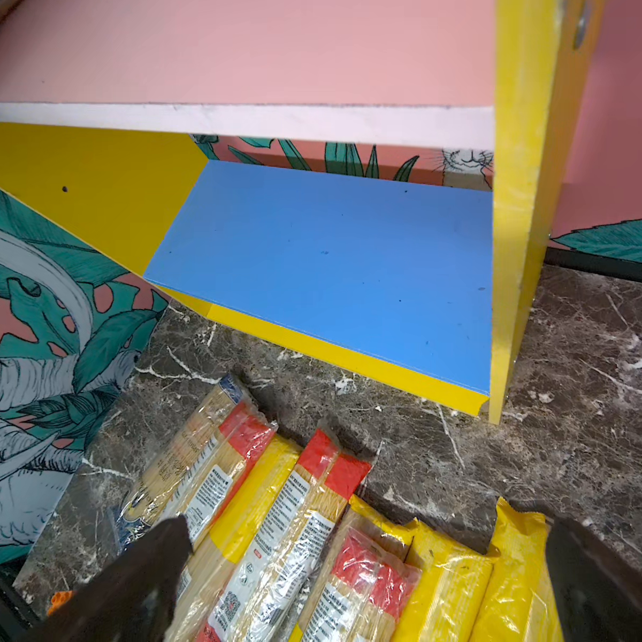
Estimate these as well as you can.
How much approach distance remains between the fingertips and the white label at <214, 489>?
Answer:
Approximately 27.0 centimeters.
Which way should the end effector shift to line up with the yellow packet at <517, 613>, left or right?
Answer:
Right, as far as I can tell.
How much lateral travel brings the tool tip in line with the white label at <214, 489>?
Answer:
I'd say 19.8 centimeters to the left.
Give the along-axis distance from the fingertip plane to the yellow packet at <517, 613>.
Answer:
The yellow packet at <517, 613>: 13.7 centimeters.
